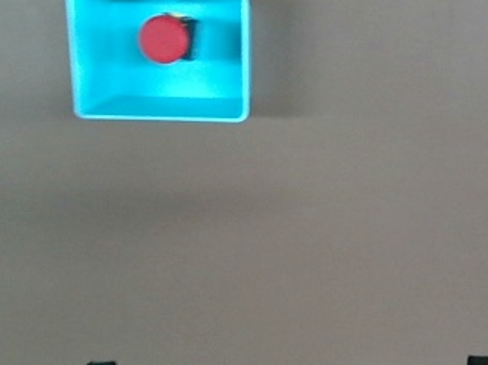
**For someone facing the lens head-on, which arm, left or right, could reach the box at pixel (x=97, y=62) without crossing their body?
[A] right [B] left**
[A] right

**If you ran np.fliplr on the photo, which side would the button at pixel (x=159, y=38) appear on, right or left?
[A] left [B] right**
[B] right

